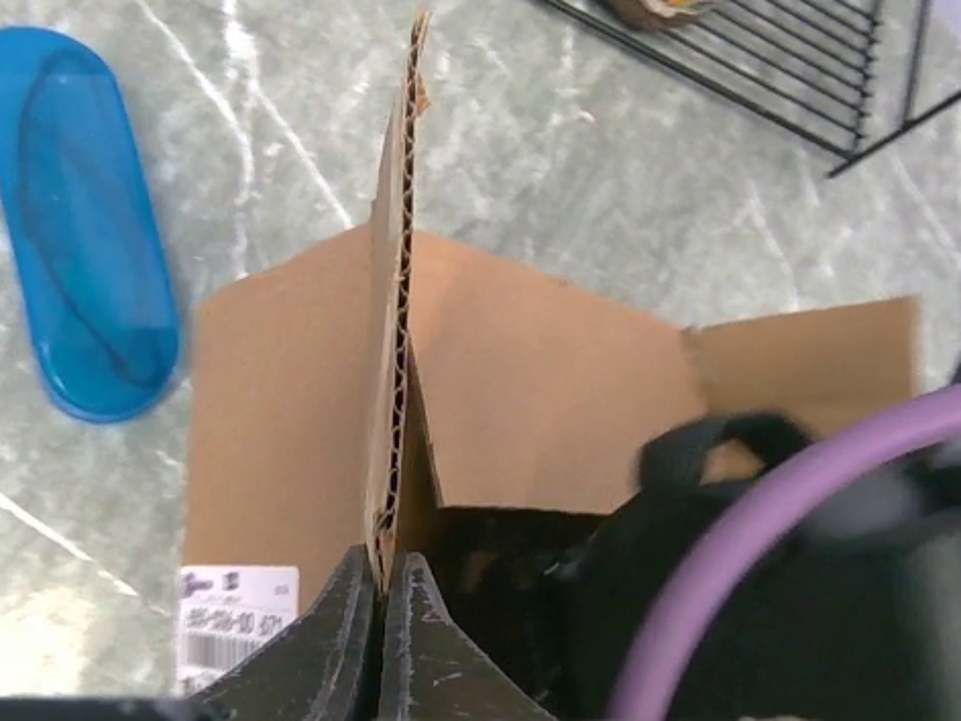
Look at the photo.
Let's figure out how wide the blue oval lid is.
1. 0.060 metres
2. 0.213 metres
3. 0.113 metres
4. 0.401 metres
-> 1.
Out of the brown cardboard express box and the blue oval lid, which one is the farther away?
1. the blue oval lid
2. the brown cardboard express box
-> 1.
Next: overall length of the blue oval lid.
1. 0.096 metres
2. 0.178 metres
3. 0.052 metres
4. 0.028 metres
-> 2.
